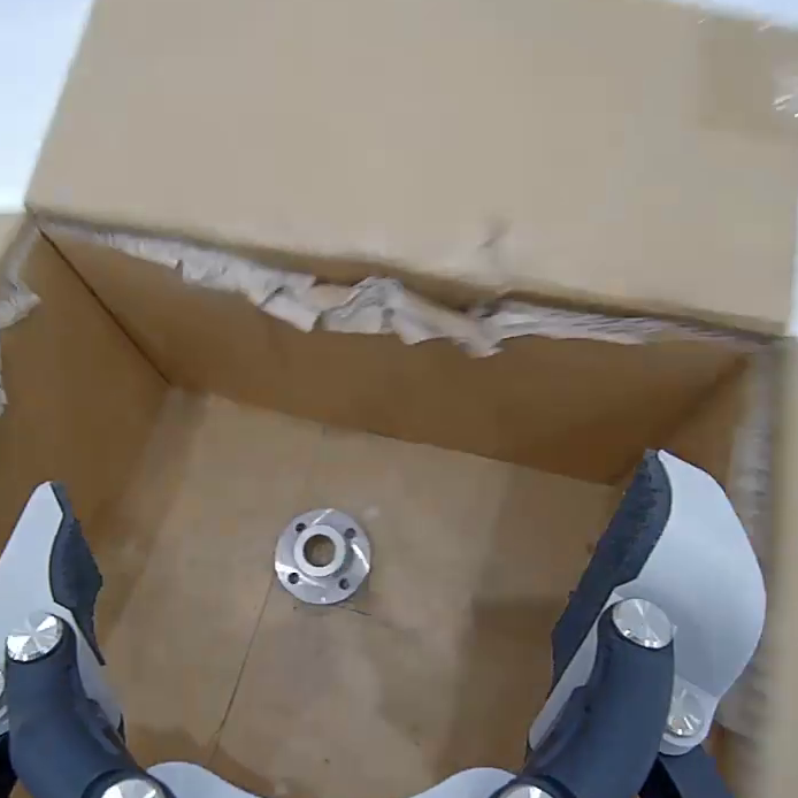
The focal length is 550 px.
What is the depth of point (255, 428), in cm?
36.8
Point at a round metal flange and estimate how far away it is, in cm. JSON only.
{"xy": [321, 553], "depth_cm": 32.2}
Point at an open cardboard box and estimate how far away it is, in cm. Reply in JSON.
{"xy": [453, 202], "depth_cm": 20.4}
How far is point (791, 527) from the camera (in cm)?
15.8
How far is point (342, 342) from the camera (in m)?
0.250
